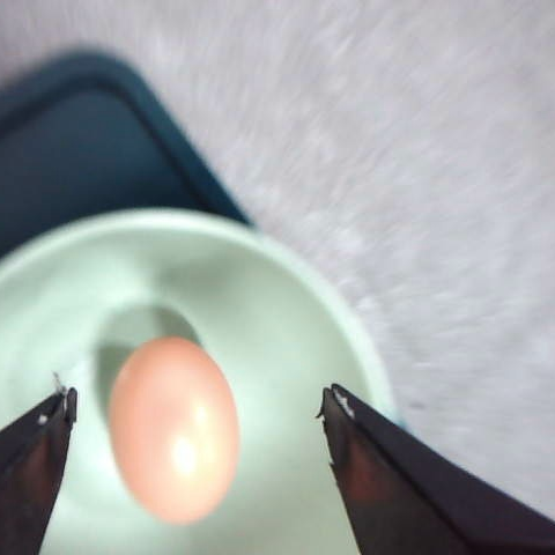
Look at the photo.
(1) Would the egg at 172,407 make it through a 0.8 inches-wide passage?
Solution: Nope.
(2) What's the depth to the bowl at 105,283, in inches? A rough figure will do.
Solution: 7 inches.
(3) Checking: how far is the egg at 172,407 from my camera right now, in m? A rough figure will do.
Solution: 0.17 meters.
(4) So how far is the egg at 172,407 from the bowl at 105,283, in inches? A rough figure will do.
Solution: 2 inches.
